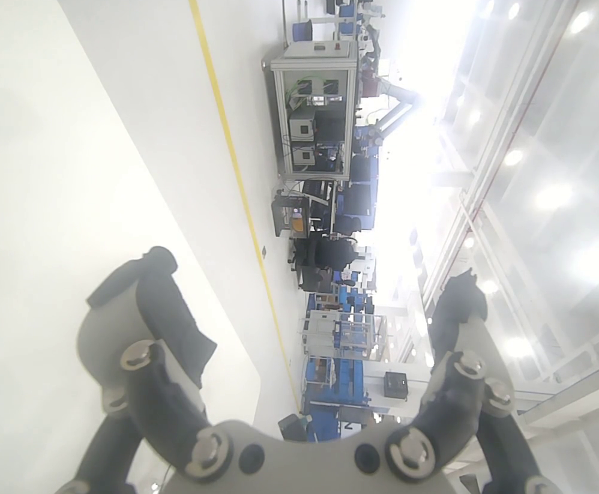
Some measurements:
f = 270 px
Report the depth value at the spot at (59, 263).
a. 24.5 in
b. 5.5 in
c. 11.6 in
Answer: c. 11.6 in
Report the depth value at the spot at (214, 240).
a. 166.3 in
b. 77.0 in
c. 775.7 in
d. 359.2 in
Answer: b. 77.0 in
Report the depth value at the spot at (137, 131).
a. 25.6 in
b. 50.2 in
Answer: b. 50.2 in
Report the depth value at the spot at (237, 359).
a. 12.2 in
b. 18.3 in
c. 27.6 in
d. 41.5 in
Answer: c. 27.6 in
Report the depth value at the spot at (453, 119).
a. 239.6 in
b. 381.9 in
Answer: a. 239.6 in
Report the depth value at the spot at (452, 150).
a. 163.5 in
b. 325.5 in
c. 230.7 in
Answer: c. 230.7 in
